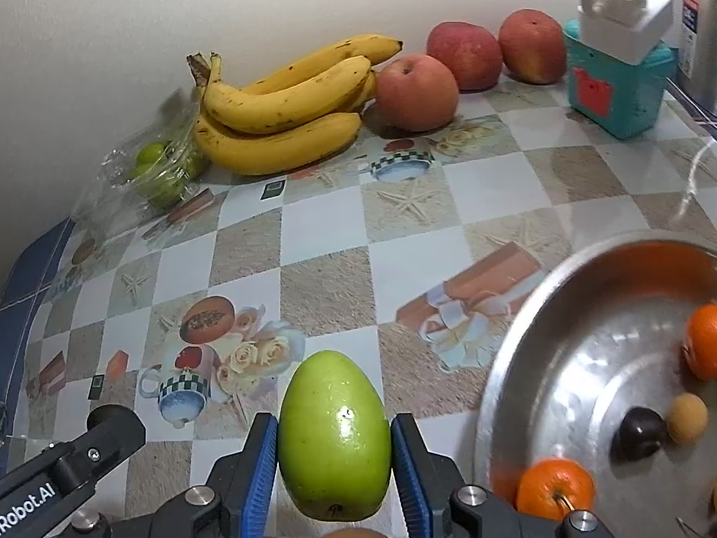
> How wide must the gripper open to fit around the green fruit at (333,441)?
Looks like 3.4 centimeters.
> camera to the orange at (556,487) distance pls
Maybe 13.3 centimeters.
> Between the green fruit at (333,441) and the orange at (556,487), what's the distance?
Looks like 10.7 centimeters.
